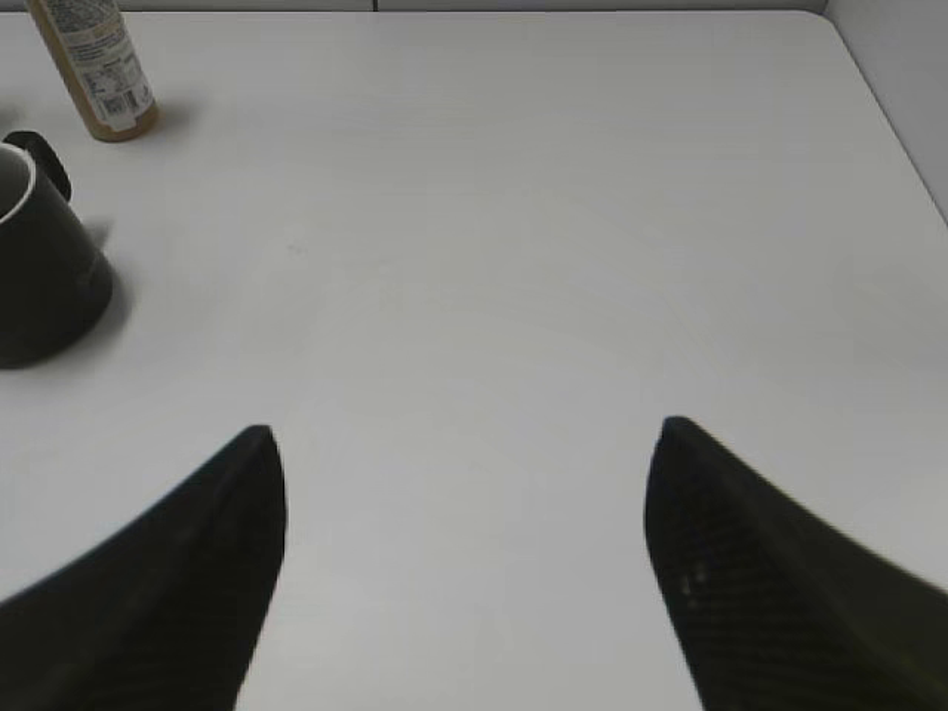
### Camera-to-black mug at 54,273 range? Measure in mm.
374 millimetres, roughly.

### gripper has to go left to reach the black mug at 54,273? Answer yes or no.
yes

